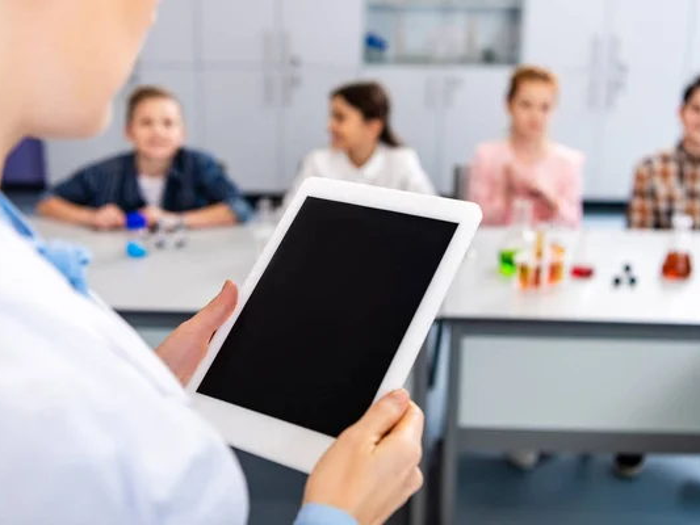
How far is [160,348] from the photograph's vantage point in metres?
0.82

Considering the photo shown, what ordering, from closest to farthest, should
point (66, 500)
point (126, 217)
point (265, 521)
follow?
point (66, 500) → point (265, 521) → point (126, 217)

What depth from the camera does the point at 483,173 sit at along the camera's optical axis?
9.63ft

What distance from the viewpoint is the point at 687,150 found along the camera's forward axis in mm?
2826

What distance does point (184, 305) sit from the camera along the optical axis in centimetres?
183

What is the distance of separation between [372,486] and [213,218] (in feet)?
6.80

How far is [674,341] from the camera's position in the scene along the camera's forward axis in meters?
1.81

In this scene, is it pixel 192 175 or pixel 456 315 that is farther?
pixel 192 175

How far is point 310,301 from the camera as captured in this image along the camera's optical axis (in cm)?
73

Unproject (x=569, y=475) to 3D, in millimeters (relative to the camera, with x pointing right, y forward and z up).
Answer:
(629, 2341, -612)

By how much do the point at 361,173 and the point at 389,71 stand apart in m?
2.33

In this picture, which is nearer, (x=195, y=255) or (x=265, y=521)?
(x=265, y=521)

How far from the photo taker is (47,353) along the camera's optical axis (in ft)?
1.55

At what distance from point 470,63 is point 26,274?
491 centimetres

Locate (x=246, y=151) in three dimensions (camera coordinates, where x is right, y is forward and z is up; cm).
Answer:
(-67, 529, 71)

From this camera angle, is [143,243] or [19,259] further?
[143,243]

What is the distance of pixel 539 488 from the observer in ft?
7.46

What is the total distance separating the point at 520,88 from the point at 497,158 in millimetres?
266

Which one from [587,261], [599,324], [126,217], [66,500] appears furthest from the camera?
[126,217]

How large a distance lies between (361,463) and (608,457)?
202 cm

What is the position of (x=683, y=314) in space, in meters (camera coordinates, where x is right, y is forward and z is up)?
(0.74, 1.81, -0.12)

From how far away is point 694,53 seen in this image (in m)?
5.03

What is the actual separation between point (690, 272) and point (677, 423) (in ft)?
1.32
